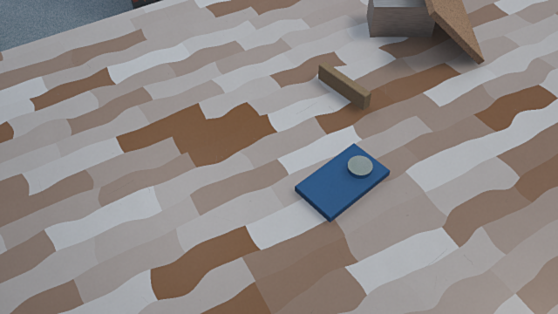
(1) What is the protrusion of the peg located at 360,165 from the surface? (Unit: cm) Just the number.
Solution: 0.6
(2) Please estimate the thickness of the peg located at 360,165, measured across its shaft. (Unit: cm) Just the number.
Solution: 2.5
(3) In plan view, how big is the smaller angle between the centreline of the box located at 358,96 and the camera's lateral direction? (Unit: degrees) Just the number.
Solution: 49
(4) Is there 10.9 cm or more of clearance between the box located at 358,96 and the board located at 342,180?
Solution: no
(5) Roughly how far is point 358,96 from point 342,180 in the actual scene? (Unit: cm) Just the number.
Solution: 11.5
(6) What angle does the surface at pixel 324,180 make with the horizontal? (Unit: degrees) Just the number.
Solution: 0
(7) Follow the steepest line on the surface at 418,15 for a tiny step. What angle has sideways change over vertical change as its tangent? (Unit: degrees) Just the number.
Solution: 0
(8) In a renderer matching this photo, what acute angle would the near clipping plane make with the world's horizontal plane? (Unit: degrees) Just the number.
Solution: 40
